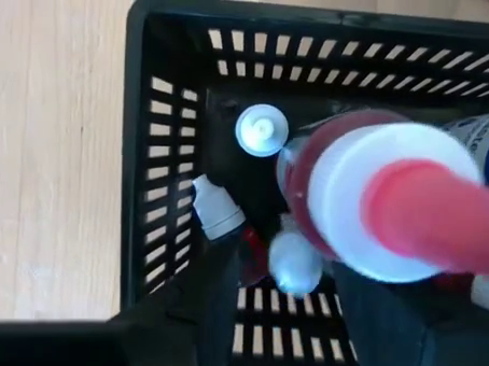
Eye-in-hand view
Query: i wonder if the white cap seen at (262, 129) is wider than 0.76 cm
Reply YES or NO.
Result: YES
